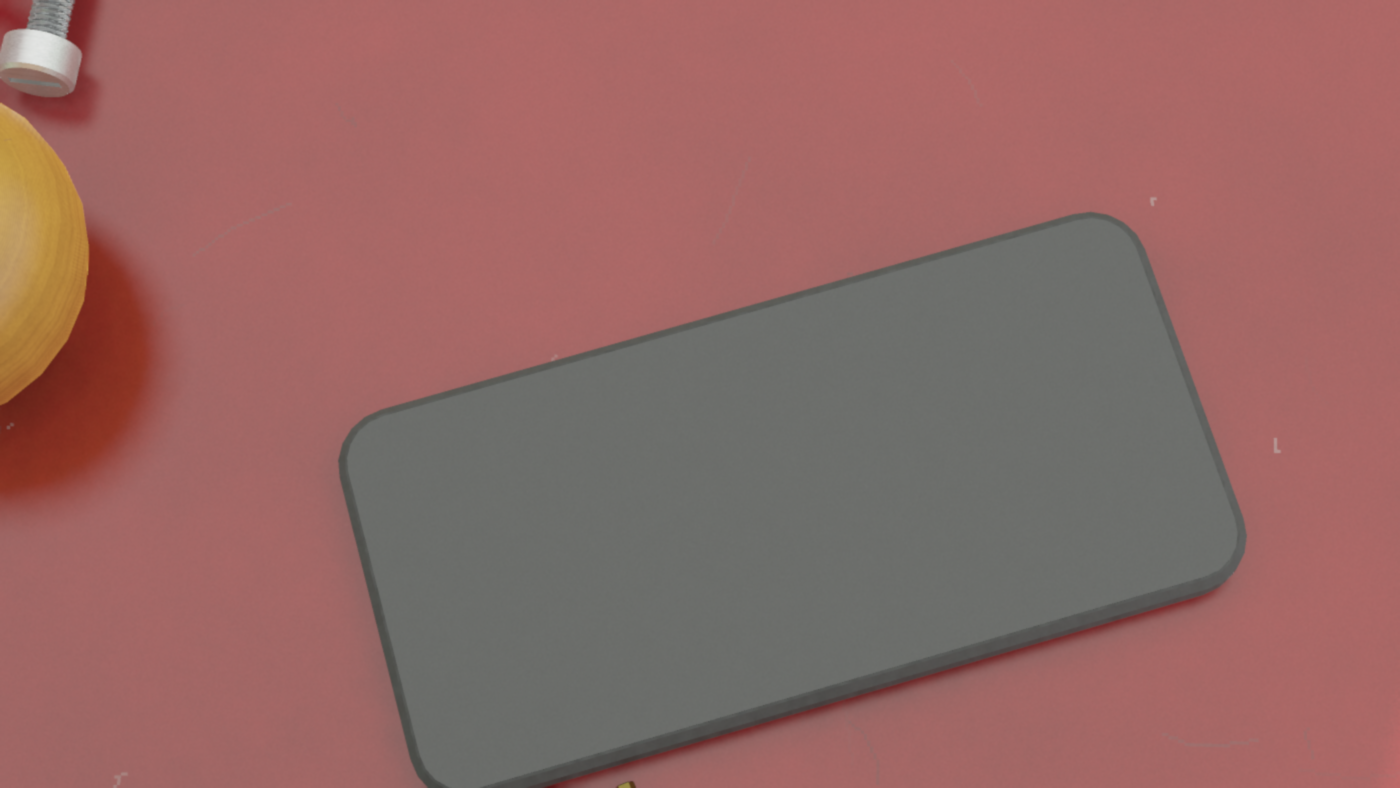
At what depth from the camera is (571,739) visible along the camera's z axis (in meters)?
0.444

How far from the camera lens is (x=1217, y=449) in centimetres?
45.8

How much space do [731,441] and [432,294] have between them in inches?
2.64

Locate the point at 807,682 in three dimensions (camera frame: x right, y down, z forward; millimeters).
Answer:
(19, 52, 446)

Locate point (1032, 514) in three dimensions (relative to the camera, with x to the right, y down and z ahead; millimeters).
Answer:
(61, 22, 454)

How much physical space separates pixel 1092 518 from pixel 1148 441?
1.8 centimetres

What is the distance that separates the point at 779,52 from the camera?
0.492 metres

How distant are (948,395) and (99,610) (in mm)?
164

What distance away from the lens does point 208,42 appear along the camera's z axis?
0.497m

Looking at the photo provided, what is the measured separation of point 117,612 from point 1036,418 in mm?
175

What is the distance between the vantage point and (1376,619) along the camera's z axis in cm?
45.4

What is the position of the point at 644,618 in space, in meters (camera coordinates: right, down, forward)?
(-0.010, 0.041, 0.450)

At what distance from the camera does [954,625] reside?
44.8cm

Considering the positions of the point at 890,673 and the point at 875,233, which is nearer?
the point at 890,673

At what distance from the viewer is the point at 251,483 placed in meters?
0.469

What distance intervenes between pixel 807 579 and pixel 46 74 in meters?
0.178

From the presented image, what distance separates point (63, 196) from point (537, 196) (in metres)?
0.091

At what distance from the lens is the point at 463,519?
45.7 cm

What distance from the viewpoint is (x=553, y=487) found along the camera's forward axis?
0.458m
